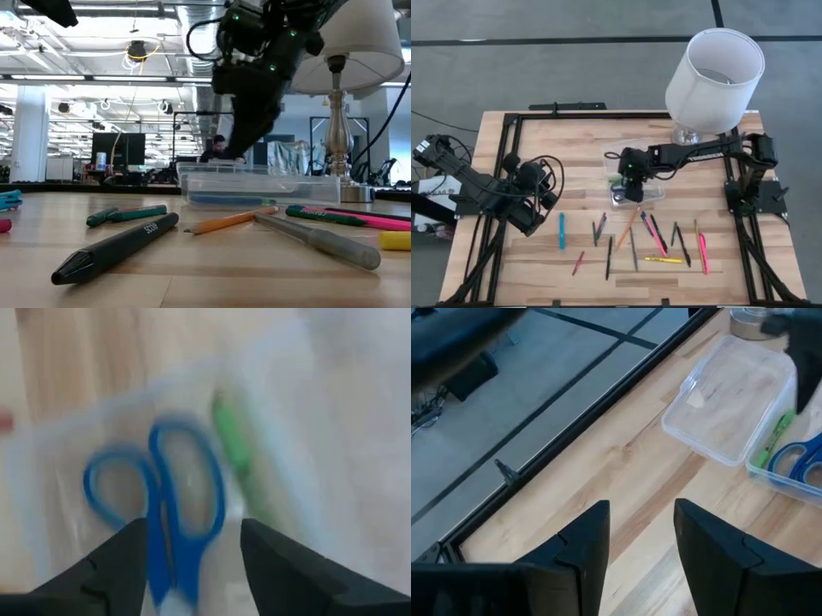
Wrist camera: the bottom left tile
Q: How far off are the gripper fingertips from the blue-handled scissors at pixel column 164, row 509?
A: The blue-handled scissors at pixel column 164, row 509 is 2.7 in away.
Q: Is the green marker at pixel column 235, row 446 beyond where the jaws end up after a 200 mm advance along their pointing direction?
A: Nope.
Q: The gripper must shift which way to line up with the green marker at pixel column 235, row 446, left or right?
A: Right.
